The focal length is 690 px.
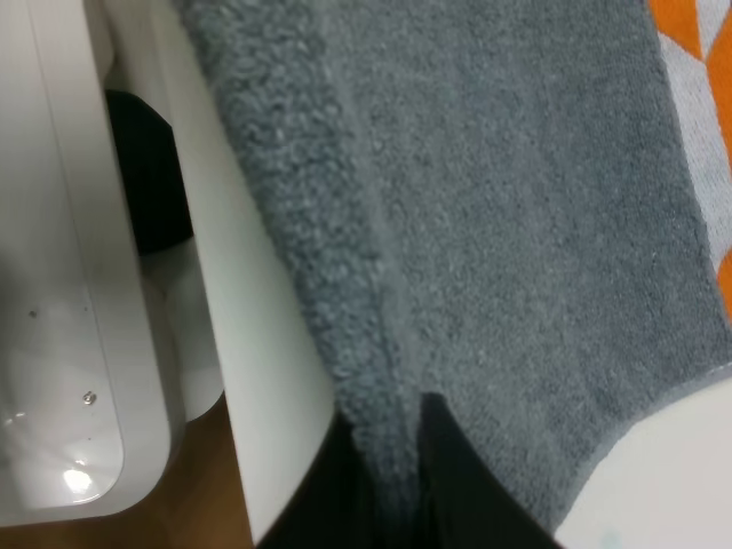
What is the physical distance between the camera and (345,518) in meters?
0.083

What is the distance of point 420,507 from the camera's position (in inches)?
3.86

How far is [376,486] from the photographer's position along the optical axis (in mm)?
95

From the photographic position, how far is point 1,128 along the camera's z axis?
282 mm

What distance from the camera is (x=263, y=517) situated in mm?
220
